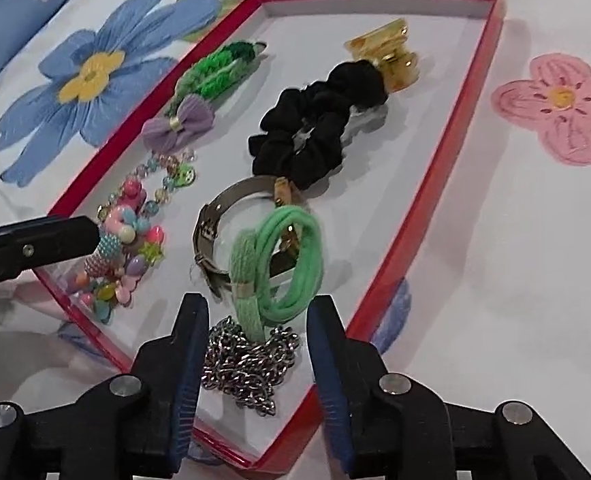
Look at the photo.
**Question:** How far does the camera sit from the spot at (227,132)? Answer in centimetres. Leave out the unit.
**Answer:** 26.0

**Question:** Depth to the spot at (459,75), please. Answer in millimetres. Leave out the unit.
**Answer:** 214

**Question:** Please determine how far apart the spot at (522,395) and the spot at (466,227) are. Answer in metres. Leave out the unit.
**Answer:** 0.074

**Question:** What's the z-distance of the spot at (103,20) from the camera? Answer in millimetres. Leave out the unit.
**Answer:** 424

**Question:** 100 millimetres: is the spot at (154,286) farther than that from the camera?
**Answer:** Yes.

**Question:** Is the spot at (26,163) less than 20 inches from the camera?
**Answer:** Yes.

